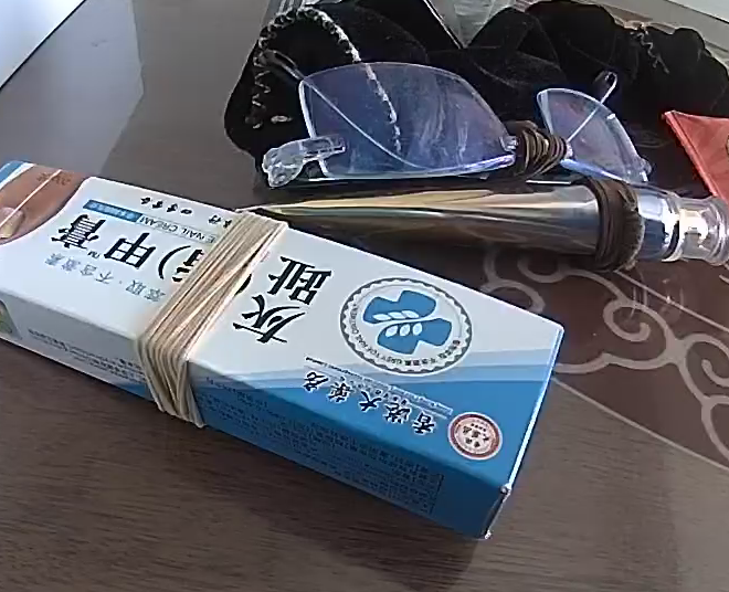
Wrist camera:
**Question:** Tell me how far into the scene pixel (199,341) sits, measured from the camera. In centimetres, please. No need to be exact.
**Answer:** 12 centimetres

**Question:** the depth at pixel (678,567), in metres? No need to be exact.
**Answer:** 0.13 metres

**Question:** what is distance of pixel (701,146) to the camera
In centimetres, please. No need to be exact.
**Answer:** 22 centimetres

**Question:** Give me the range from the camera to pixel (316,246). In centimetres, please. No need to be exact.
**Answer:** 14 centimetres

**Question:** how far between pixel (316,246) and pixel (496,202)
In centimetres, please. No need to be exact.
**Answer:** 5 centimetres

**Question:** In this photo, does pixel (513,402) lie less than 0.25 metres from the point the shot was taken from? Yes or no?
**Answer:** Yes

